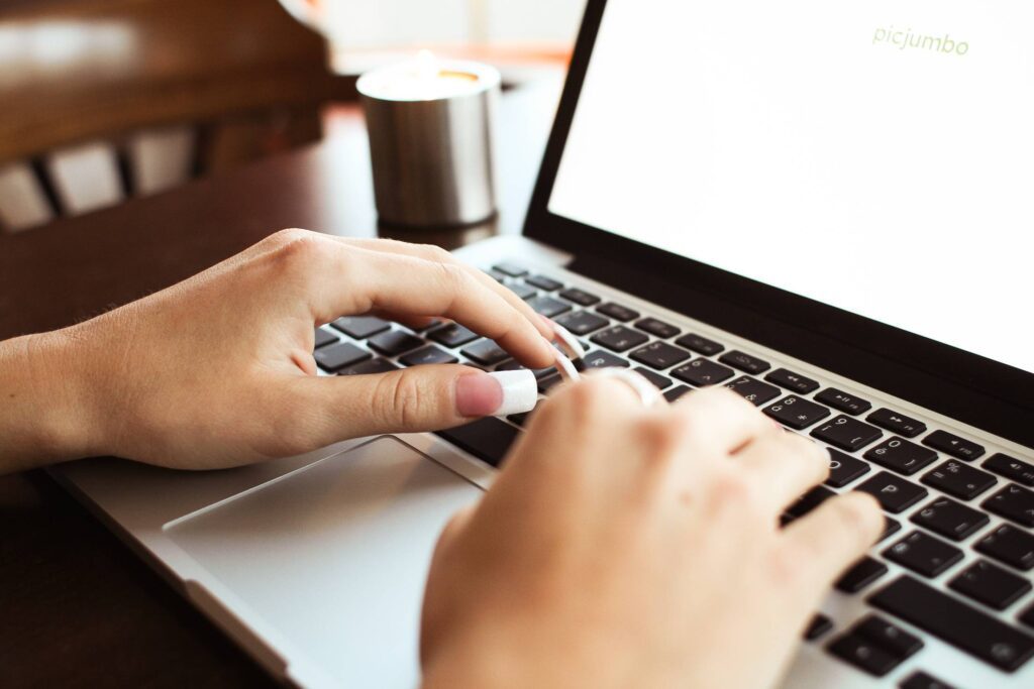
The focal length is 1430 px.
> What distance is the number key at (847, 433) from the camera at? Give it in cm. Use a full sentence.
The distance from the camera to the number key at (847, 433) is 39.3 centimeters.
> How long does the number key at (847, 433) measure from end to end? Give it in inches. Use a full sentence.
The object referred to as the number key at (847, 433) is roughly 0.7 inches long.
